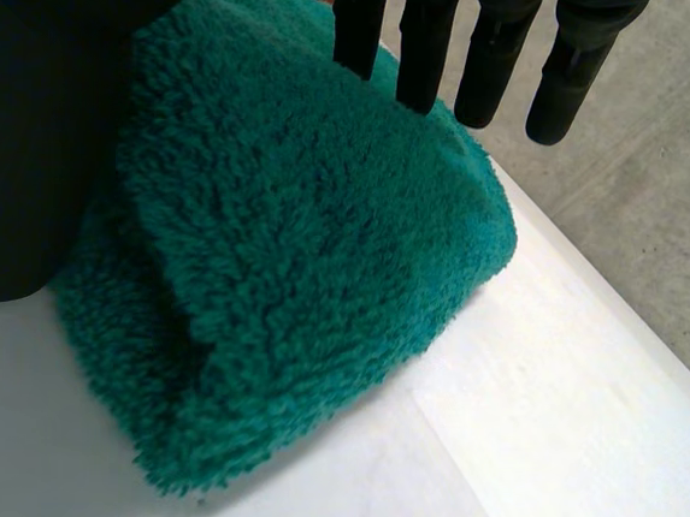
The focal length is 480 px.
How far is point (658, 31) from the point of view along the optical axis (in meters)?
0.568

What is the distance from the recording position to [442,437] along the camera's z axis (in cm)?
14.5

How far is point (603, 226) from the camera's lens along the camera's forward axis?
23.72 inches

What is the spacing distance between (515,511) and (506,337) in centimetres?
9.7

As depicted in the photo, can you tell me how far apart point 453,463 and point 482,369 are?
5.6cm

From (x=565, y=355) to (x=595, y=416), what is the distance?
40 mm

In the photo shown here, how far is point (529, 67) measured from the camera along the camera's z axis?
663 mm

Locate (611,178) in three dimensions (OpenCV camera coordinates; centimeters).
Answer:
(33.9, -10.2, 59.8)

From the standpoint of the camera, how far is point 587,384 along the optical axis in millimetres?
255

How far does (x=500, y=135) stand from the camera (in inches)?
27.06

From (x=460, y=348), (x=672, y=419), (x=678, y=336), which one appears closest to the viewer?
(x=460, y=348)

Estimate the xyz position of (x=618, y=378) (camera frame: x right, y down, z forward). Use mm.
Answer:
(175, 77, 303)

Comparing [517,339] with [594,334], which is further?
[594,334]

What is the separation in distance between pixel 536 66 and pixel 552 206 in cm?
19.9

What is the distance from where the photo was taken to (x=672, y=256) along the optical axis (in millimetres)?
557

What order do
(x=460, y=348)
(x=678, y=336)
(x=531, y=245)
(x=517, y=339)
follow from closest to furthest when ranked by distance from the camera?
1. (x=460, y=348)
2. (x=517, y=339)
3. (x=531, y=245)
4. (x=678, y=336)

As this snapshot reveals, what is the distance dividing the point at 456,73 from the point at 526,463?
2.214 feet

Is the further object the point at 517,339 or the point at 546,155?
the point at 546,155

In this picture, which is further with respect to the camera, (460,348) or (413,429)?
(460,348)

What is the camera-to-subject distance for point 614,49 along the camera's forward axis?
0.596 meters

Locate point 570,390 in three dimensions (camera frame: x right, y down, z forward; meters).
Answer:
(0.111, 0.065, 0.234)

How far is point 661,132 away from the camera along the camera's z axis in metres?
0.565

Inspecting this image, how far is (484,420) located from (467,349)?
0.112 feet
